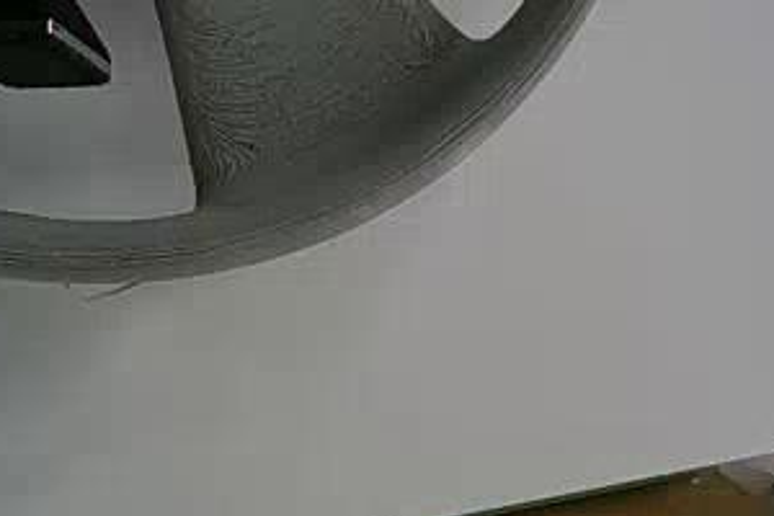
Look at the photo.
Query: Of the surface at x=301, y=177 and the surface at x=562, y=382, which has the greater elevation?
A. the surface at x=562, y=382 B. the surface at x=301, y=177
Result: B
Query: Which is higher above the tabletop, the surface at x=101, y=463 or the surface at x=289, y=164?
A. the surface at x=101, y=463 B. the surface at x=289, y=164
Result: B
